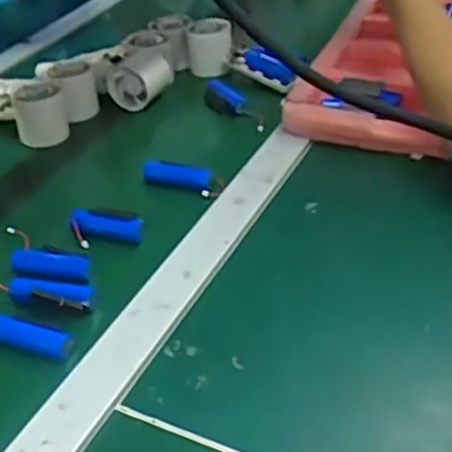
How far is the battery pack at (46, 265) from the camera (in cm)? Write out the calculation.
Edge pixels: (11, 259), (89, 270)
True size ≈ 6.3 cm
Size in pixels = √((89 - 11)² + (270 - 259)²) = 79 px
Focal length ≈ 670 px
Depth = focal length × true size / size in pixels = 670 × 6.3 / 79 = 53.4 cm
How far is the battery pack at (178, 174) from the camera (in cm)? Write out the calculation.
Edge pixels: (142, 170), (212, 181)
True size ≈ 6.5 cm
Size in pixels = √((212 - 142)² + (181 - 170)²) = 71 px
Depth = focal length × true size / size in pixels = 670 × 6.5 / 71 = 61.3 cm
